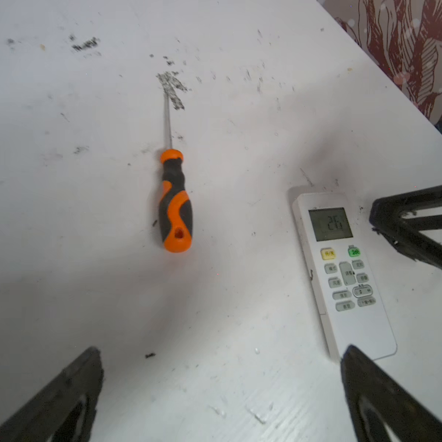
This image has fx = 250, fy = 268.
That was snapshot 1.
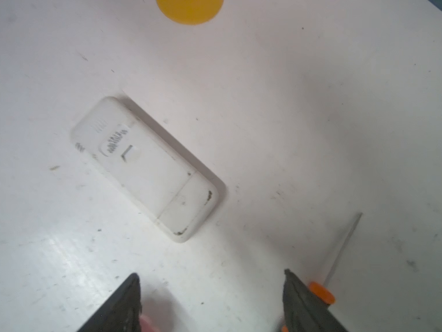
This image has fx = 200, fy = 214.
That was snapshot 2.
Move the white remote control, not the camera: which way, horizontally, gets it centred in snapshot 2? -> right
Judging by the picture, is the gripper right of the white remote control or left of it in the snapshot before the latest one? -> left
